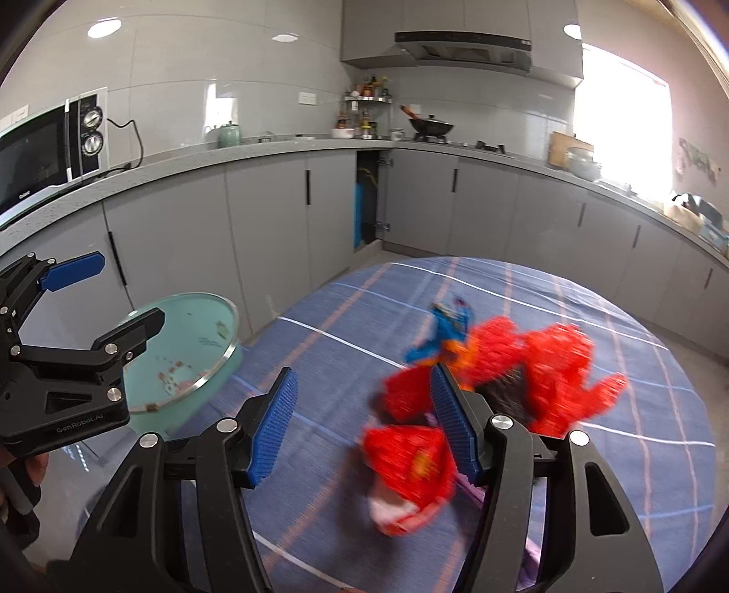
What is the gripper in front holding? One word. Nothing
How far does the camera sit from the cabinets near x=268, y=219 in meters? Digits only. 0.951
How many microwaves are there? One microwave
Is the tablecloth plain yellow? No, the tablecloth is blue with pale stripes.
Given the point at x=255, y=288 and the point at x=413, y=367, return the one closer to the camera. point at x=413, y=367
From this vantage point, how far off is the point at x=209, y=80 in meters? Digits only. 0.920
